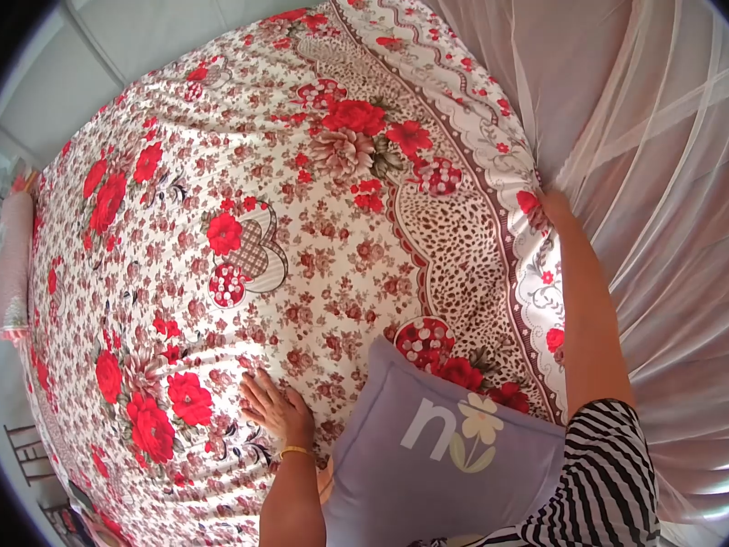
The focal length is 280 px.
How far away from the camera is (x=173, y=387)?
0.427 meters

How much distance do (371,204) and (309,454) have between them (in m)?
0.433

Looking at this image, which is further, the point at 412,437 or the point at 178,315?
the point at 178,315

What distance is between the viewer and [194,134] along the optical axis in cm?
49.8

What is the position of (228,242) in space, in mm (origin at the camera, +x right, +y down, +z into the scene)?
(-254, -58, 475)

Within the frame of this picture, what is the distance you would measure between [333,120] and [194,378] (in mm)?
575

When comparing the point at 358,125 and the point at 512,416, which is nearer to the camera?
the point at 512,416

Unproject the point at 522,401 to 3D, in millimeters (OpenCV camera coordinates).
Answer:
(284, 234, 412)

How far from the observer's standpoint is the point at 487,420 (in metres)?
0.348

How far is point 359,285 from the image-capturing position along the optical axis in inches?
18.14

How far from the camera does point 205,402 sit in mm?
428

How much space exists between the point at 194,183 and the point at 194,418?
476 mm

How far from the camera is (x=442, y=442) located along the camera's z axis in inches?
12.52

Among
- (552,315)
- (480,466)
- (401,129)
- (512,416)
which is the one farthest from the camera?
(401,129)

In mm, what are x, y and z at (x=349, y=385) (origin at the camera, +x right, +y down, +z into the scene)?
(-28, 187, 444)

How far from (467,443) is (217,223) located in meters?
0.564

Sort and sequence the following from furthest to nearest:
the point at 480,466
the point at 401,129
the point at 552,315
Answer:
the point at 401,129 → the point at 552,315 → the point at 480,466

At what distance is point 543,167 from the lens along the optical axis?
1.430 feet

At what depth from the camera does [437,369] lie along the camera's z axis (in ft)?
1.414

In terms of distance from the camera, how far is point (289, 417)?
0.437 meters

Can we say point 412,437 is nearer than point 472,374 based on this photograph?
Yes

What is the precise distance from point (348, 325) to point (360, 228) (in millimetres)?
163

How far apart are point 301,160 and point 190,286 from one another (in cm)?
32.3
